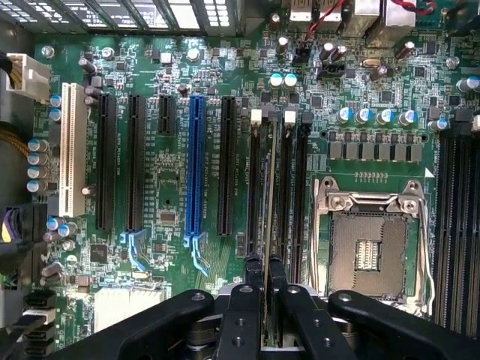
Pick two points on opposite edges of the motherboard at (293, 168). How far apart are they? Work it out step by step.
Real size ≈ 26.9 cm
Edges: (33, 190), (438, 157)
Size in the image = √((438 − 33)² + (190 − 157)²) = 406 px
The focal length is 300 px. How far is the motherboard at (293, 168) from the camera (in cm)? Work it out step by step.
Distance = focal length × real size / size in the image = 300 × 26.9 / 406 = 19.9 cm
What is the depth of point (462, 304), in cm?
19.2
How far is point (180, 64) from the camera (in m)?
0.198
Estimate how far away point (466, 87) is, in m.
0.186
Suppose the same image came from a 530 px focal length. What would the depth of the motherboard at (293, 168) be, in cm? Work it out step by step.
Distance = focal length × real size / size in the image = 530 × 26.9 / 406 = 35.1 cm
